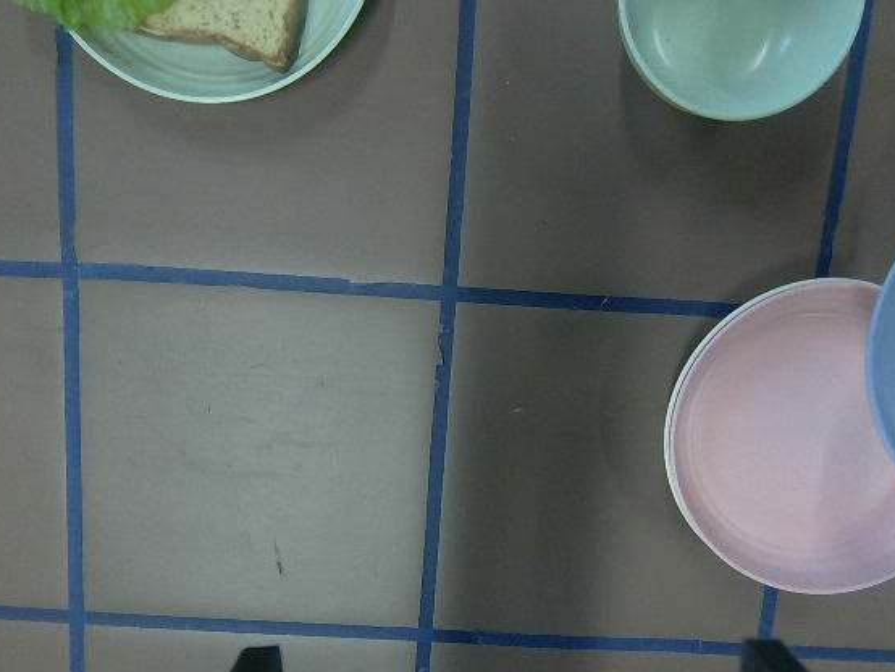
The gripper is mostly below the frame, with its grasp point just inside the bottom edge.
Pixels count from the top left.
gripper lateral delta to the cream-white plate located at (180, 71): left 175 millimetres
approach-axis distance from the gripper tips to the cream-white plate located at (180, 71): 316 millimetres
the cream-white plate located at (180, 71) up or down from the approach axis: up
